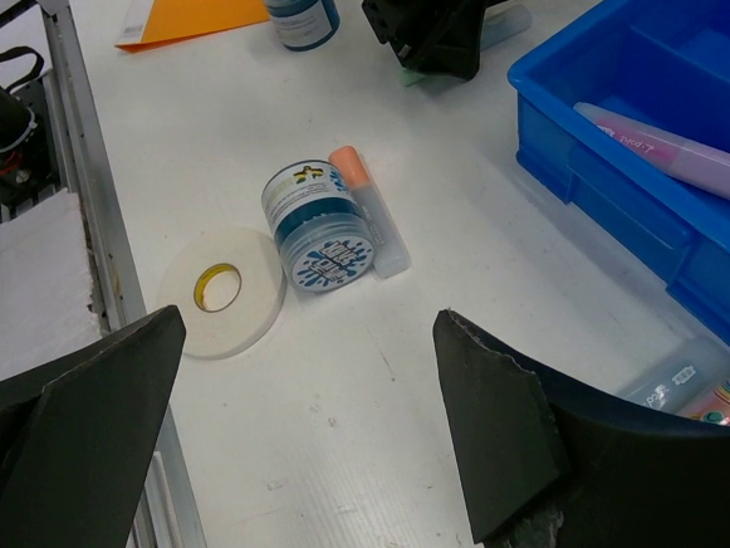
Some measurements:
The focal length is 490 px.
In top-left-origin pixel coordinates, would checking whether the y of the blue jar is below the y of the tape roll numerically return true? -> Yes
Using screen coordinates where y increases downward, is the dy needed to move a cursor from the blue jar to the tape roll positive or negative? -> Positive
